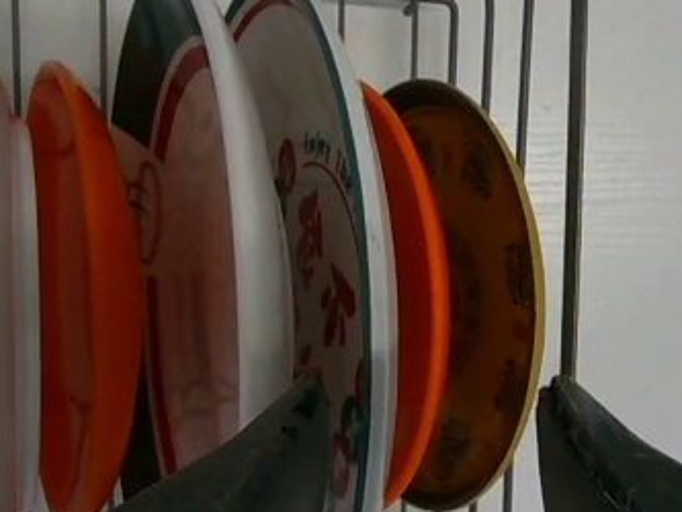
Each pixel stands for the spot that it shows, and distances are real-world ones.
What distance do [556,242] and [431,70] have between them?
0.10 meters

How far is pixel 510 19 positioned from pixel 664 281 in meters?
0.14

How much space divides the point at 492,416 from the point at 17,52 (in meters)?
0.23

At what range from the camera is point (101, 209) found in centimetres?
21.3

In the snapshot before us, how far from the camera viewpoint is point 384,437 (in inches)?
6.54

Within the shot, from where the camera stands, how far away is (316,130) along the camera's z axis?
0.19m

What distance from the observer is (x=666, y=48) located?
1.181 feet

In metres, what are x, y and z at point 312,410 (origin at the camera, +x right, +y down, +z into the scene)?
(-0.005, 0.026, 0.134)

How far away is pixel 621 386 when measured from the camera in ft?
1.22

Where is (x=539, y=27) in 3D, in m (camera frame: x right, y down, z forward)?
(0.087, -0.101, 0.351)

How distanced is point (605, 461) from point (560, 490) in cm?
1.8

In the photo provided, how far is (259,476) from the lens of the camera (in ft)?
0.33

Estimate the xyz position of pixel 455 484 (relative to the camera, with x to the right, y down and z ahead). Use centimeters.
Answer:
(3.5, 7.1, 24.7)

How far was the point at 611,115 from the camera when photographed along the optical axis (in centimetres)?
35.9

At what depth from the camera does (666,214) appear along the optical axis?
0.37m

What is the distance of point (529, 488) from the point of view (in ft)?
1.22
